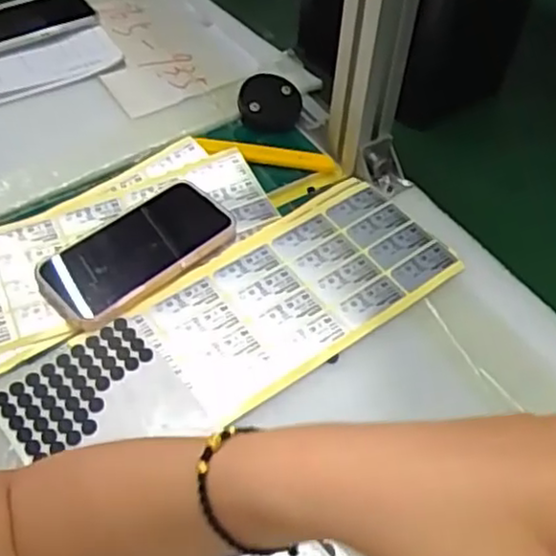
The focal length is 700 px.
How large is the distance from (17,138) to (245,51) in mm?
246

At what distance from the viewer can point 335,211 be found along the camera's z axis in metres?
0.584

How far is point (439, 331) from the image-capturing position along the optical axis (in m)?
0.523

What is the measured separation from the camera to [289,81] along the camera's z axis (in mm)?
673

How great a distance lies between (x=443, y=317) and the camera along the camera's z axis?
1.740ft

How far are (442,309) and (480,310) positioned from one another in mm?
29

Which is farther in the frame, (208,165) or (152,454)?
(208,165)

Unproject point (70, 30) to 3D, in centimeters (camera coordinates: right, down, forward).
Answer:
(-21.7, -25.9, 72.3)

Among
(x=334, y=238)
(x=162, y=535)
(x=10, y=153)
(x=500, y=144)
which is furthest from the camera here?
(x=500, y=144)

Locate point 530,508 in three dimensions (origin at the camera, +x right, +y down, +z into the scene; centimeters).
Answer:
(7.3, 6.7, 20.8)

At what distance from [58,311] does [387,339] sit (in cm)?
24.1

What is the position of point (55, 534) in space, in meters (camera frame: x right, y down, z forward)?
(-0.102, 0.117, 0.330)

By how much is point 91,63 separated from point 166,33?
96 mm

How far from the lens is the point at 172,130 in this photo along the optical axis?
63.9cm

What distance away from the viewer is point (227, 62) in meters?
0.707

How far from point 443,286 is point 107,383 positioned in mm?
257

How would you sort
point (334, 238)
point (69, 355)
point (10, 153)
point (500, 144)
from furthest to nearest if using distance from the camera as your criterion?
point (500, 144), point (10, 153), point (334, 238), point (69, 355)

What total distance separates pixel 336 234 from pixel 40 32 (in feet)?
1.311

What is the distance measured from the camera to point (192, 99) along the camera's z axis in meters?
0.674

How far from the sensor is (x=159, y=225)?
568 mm

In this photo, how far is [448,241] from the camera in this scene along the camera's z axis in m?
0.562

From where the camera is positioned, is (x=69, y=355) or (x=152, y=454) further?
(x=69, y=355)
